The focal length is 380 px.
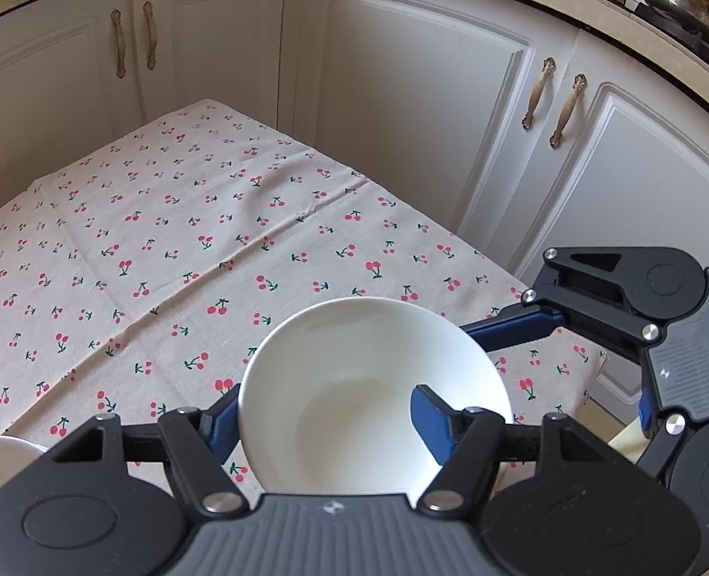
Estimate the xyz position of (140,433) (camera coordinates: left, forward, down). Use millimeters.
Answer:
(57, 83, 38)

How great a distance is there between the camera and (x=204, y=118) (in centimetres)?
44.6

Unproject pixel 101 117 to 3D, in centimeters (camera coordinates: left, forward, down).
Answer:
(48.0, 54.7, -33.7)

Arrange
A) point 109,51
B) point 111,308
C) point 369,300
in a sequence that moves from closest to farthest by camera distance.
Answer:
point 369,300, point 111,308, point 109,51

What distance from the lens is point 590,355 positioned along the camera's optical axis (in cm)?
28.6

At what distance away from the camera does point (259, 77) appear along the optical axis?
0.81 m

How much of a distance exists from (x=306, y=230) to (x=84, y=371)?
0.718 feet

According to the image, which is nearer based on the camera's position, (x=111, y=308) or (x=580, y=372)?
(x=111, y=308)

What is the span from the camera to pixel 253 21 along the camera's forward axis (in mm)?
679

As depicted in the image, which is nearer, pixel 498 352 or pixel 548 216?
pixel 498 352

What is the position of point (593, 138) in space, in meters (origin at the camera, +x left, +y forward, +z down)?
(-0.396, 0.492, -0.248)

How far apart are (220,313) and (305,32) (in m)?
0.78

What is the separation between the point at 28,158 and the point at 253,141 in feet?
1.54

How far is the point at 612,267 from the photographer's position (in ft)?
0.48

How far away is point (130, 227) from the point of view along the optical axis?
30.8cm

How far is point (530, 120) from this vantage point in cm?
55.9

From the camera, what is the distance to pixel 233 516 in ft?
0.17

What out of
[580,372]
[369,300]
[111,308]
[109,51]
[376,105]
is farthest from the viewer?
[376,105]

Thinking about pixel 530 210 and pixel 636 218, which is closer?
pixel 636 218

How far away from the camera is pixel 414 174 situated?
80.4 cm

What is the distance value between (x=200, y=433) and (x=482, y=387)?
0.12 meters

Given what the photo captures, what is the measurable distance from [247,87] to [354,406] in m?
0.88

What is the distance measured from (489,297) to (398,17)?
59.9 centimetres
